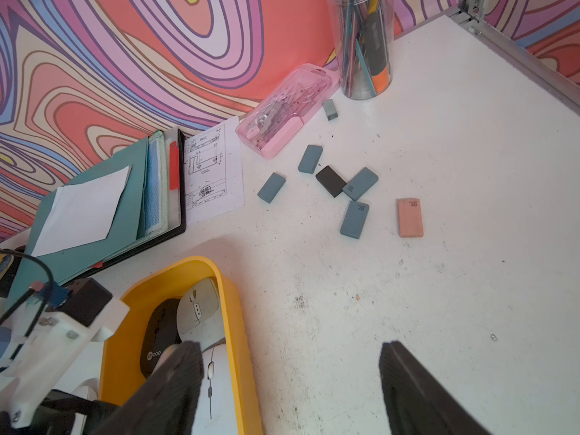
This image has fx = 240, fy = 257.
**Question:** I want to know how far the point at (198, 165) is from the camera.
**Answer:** 19.1 in.

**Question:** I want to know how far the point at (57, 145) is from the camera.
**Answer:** 19.4 in.

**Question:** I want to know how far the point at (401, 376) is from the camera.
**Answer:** 3.1 in.

